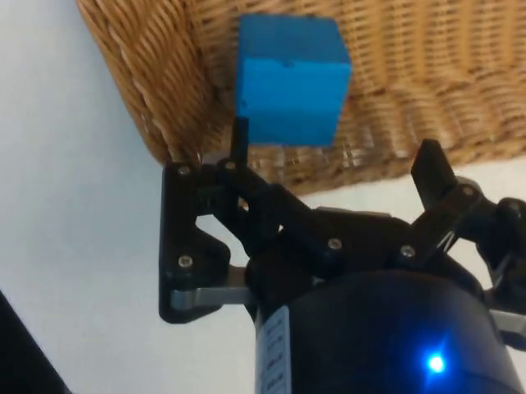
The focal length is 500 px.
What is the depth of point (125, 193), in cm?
36.5
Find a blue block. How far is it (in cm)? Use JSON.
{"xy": [292, 57], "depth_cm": 23.0}
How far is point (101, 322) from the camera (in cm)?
47.2
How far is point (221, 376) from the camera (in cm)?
54.8
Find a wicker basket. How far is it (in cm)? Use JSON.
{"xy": [439, 65], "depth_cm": 29.3}
